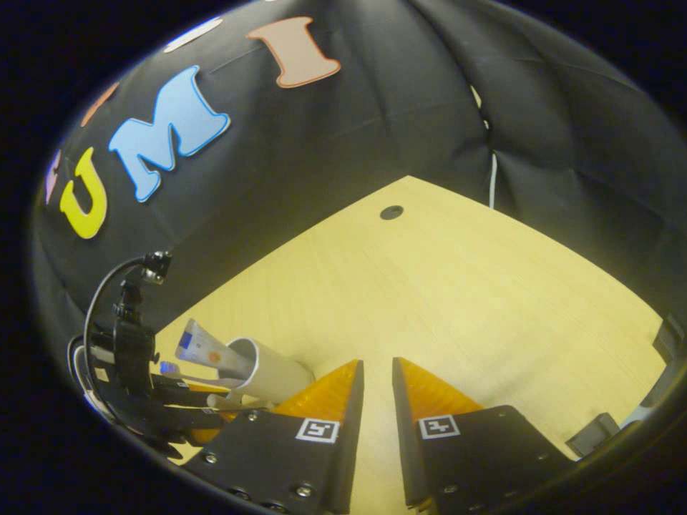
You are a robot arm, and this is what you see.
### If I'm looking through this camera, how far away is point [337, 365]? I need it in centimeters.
Roughly 25.3 cm from the viewpoint.

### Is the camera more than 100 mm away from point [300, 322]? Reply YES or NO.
YES

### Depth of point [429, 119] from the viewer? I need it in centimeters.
Around 45.2 cm.

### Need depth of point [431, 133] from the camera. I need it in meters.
The camera is 0.481 m from point [431, 133].

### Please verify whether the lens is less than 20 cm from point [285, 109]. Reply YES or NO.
NO

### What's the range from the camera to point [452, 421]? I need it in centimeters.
5.8 cm.

